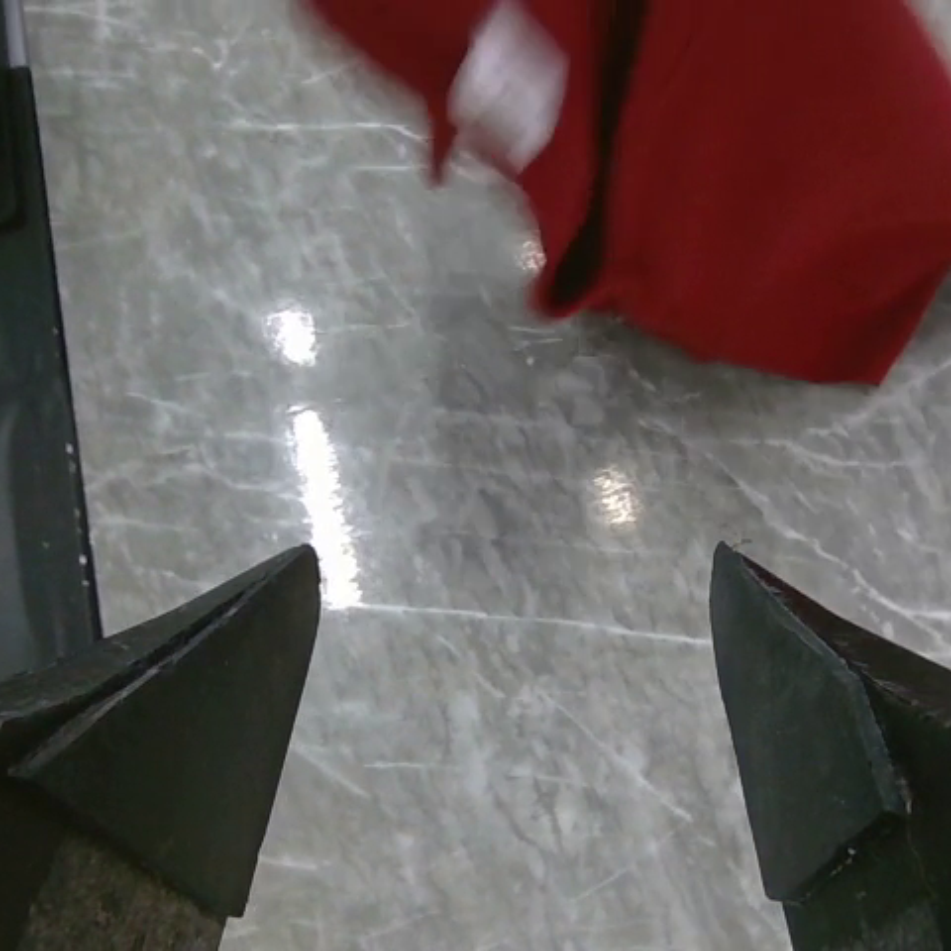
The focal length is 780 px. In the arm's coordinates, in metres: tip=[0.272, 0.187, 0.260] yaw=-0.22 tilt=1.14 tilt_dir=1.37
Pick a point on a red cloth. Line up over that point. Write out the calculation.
Red cloth: pixel (785, 193)
Spot straight below the gripper: (553, 640)
Error right in the image ≈ 0.097 m
Error up in the image ≈ 0.167 m
Image right, in the arm's axes = (cos(yaw), sin(yaw)) = (cos(-0.22), sin(-0.22)) = (0.976, -0.218)
Image up, in the arm's axes = (-sin(yaw), cos(yaw)) = (0.218, 0.976)
Move = error right * image right + error up * image up = 0.097 * (0.976, -0.218) + 0.167 * (0.218, 0.976) = (0.131, 0.142) m
Target = tip + move = (0.272, 0.187) + (0.131, 0.142) = (0.403, 0.329) m
Length of the move = sqrt(0.131^2 + 0.142^2) = 0.193 m
Lined up before the move (within 0.02 m)? 0.193 >= 0.02, so no
